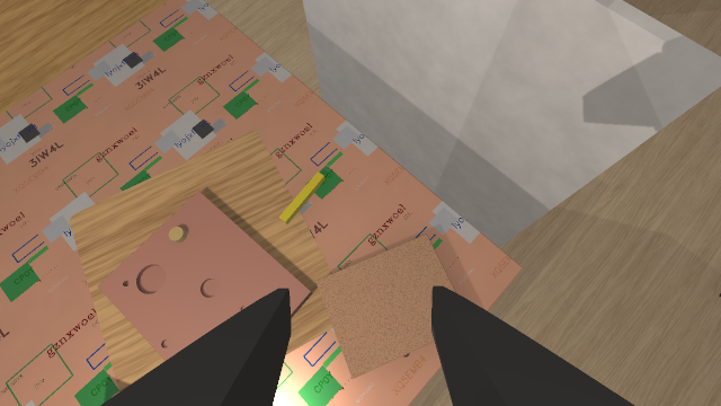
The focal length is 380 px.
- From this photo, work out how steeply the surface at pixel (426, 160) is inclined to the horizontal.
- Approximately 90 deg.
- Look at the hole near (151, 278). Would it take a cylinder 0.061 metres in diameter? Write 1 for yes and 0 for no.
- 0
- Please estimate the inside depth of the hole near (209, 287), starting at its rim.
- Approximately 0.005 metres.
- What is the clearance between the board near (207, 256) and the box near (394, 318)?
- Approximately 0.010 metres.
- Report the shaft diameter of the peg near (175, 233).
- Approximately 0.017 metres.
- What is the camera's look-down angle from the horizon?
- Approximately 70 deg.
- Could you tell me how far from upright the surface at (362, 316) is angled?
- Approximately 90 deg.
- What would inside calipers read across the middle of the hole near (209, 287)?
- Approximately 0.022 metres.
